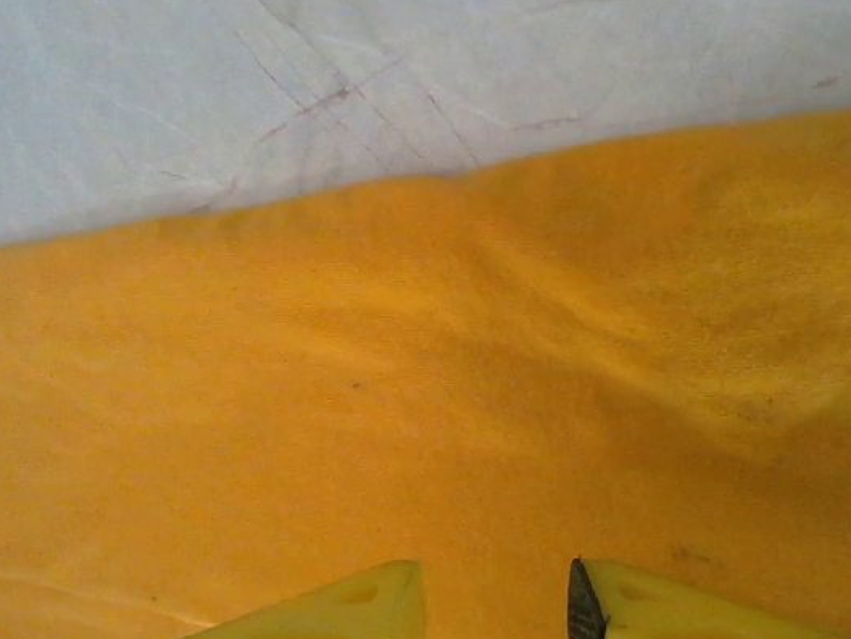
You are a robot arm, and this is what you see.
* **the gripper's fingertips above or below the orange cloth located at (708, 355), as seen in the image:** below
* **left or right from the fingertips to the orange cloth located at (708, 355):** right
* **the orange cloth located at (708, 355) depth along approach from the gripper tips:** 1.4cm
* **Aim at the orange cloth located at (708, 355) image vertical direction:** up
